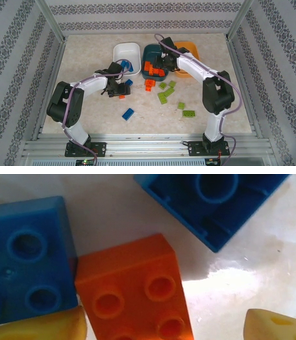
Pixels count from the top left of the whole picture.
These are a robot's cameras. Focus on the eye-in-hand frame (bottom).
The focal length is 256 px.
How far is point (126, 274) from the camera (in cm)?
7.7
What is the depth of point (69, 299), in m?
0.07
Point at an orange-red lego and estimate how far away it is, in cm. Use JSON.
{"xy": [139, 309], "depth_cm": 8.0}
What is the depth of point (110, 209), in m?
0.09
